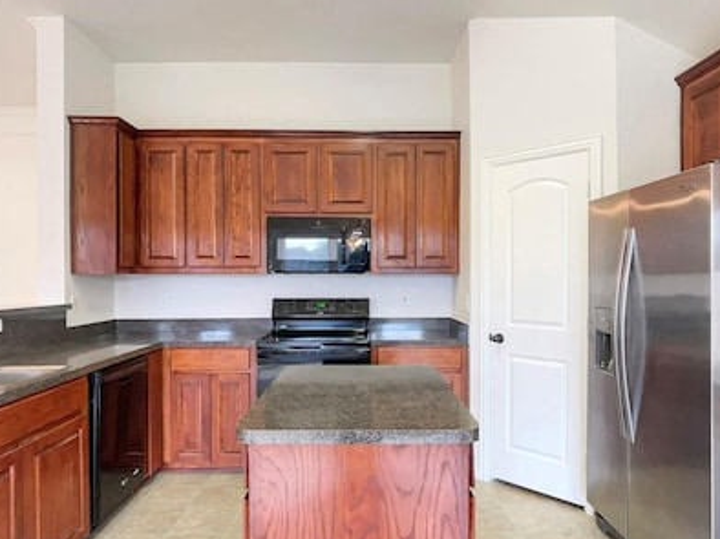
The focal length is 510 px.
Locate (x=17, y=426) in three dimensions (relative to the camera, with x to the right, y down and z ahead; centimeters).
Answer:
(-131, 60, 198)

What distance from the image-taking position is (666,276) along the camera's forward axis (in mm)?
2003

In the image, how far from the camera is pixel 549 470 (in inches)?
118

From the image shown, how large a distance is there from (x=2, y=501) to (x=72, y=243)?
69.6 inches

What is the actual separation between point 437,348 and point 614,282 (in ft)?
4.23

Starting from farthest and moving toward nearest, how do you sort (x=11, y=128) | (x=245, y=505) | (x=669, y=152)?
(x=11, y=128) > (x=669, y=152) > (x=245, y=505)

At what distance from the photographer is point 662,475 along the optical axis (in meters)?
2.04

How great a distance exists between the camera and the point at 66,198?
127 inches

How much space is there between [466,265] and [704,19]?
1825mm

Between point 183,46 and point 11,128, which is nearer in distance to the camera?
point 183,46

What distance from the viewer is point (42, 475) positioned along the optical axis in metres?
2.13

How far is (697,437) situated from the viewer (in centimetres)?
185

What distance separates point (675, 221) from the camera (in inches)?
76.5

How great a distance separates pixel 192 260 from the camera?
3.65 meters

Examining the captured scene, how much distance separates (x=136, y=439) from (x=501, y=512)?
7.02ft

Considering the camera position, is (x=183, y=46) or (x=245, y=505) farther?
(x=183, y=46)

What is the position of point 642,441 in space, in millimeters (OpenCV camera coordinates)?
(1210, 734, 2171)

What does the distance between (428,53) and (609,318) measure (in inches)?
92.5

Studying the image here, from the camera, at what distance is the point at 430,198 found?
3.64 m

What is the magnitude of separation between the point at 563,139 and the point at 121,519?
3.26m

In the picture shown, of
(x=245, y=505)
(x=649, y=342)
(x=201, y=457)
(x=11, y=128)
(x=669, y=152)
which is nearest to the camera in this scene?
(x=245, y=505)

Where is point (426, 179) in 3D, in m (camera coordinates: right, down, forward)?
(0.48, -0.64, 3.64)

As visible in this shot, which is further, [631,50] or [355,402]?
[631,50]
